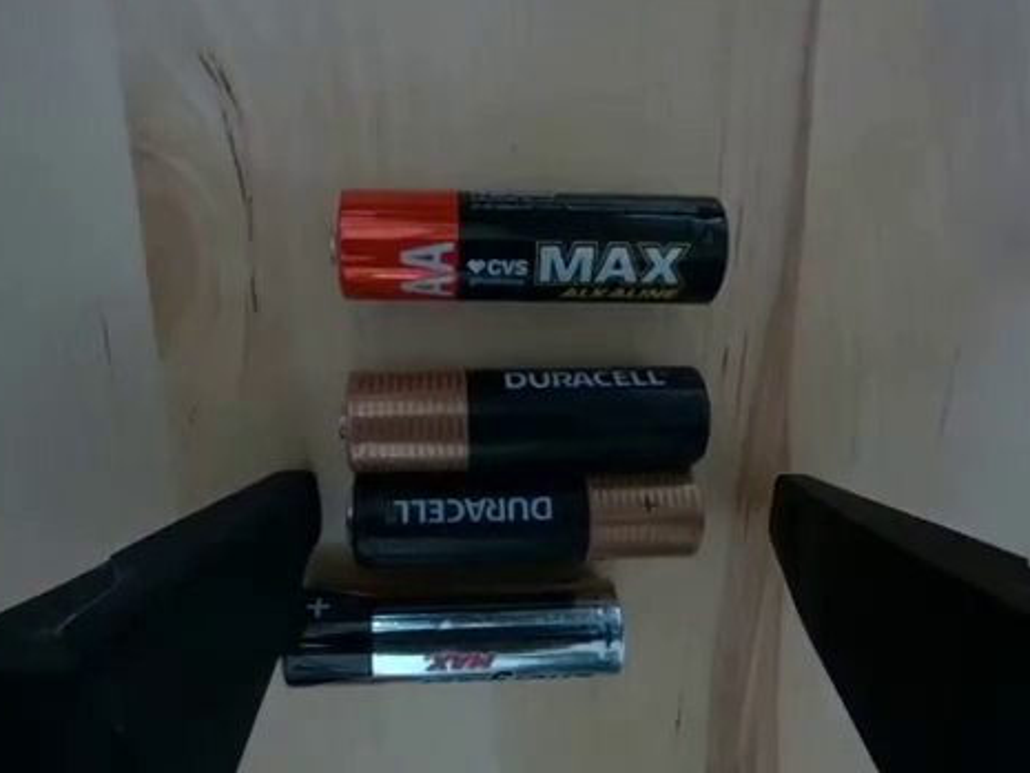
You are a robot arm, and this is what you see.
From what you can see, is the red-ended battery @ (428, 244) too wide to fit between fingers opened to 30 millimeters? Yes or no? No
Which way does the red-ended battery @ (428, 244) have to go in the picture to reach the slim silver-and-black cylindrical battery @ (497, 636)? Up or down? Down
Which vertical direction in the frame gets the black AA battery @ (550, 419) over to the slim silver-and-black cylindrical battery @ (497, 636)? Down
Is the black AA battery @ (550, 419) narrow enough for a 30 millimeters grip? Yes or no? Yes
